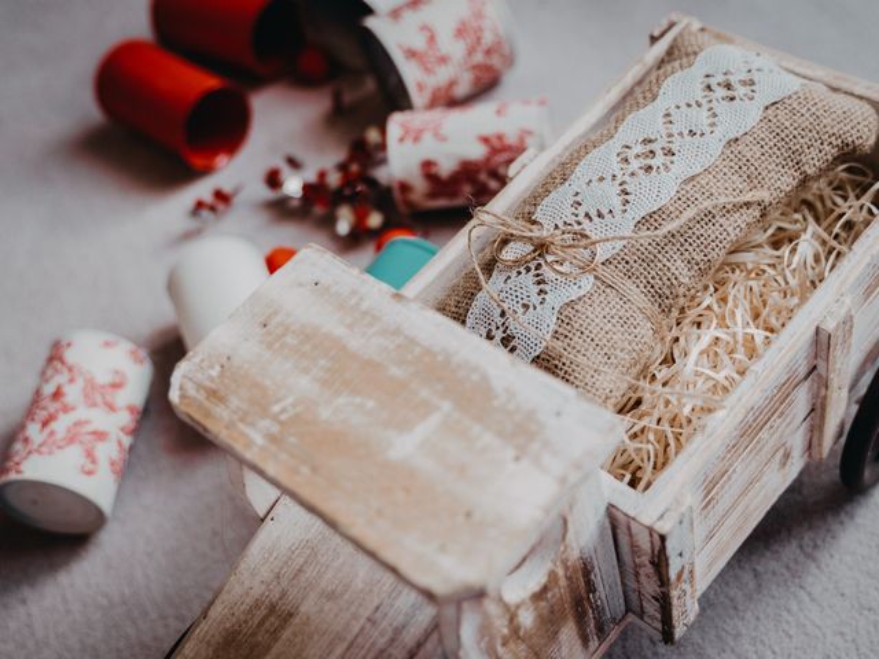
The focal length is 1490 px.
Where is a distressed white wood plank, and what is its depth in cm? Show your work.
Location: (393, 422)
Opposite edges: (212, 335), (562, 504)
Size in the image = sqrt((562 - 212)^2 + (504 - 335)^2) = 389 px
Actual size: about 11.4 cm
Depth = focal length * actual size / size in the image = 1490 * 11.4 / 389 = 43.7 cm
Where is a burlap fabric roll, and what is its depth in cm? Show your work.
Location: (694, 245)
Opposite edges: (533, 360), (826, 88)
Size in the image = sqrt((826 - 533)^2 + (360 - 88)^2) = 400 px
Actual size: about 14.6 cm
Depth = focal length * actual size / size in the image = 1490 * 14.6 / 400 = 54.4 cm
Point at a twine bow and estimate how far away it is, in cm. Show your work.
Location: (577, 260)
Opposite edges: (470, 257), (767, 199)
Size in the image = sqrt((767 - 470)^2 + (257 - 199)^2) = 303 px
Actual size: about 10.7 cm
Depth = focal length * actual size / size in the image = 1490 * 10.7 / 303 = 52.6 cm
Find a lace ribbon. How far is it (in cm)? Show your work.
Location: (618, 195)
Opposite edges: (481, 335), (761, 58)
Size in the image = sqrt((761 - 481)^2 + (335 - 58)^2) = 394 px
Actual size: about 14.4 cm
Depth = focal length * actual size / size in the image = 1490 * 14.4 / 394 = 54.5 cm
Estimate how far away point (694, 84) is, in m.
0.572
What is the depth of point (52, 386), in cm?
68.9
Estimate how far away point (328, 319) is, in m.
0.459
